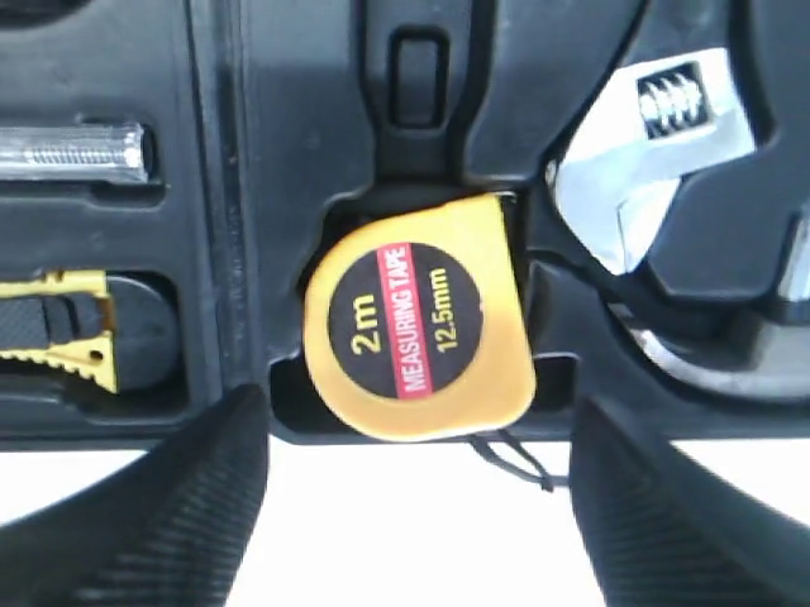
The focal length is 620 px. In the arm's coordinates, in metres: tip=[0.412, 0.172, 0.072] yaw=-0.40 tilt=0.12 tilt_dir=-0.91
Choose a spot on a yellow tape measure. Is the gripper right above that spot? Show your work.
Yellow tape measure: at (425, 296)
Where the gripper would land: (388, 329)
Error right in the image ≈ 0.009 m
Error up in the image ≈ 0.008 m
Image right, in the arm's axes = (cos(yaw), sin(yaw)) = (cos(-0.40), sin(-0.40)) = (0.921, -0.389)
Image up, in the arm's axes = (-sin(yaw), cos(yaw)) = (0.389, 0.921)
Move = error right × image right + error up × image up = 0.009 × (0.921, -0.389) + 0.008 × (0.389, 0.921) = (0.011, 0.004) m
Goal = tip + move = (0.412, 0.172) + (0.011, 0.004) = (0.423, 0.176) m
Length of the move = √(0.011² + 0.004²) = 0.012 m
Lined up (within 0.02 m)? 0.012 < 0.02, so yes
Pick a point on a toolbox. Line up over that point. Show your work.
Toolbox: at (209, 157)
Where the gripper would land: (388, 329)
Error right in the image ≈ -0.044 m
Error up in the image ≈ 0.044 m
Image right, in the arm's axes = (cos(yaw), sin(yaw)) = (cos(-0.40), sin(-0.40)) = (0.921, -0.389)
Image up, in the arm's axes = (-sin(yaw), cos(yaw)) = (0.389, 0.921)
Move = error right × image right + error up × image up = -0.044 × (0.921, -0.389) + 0.044 × (0.389, 0.921) = (-0.023, 0.058) m
Goal = tip + move = (0.412, 0.172) + (-0.023, 0.058) = (0.389, 0.230) m
Length of the move = √((-0.023)² + 0.058²) = 0.062 m
Lined up already (within 0.02 m)? 0.062 ≥ 0.02, so no
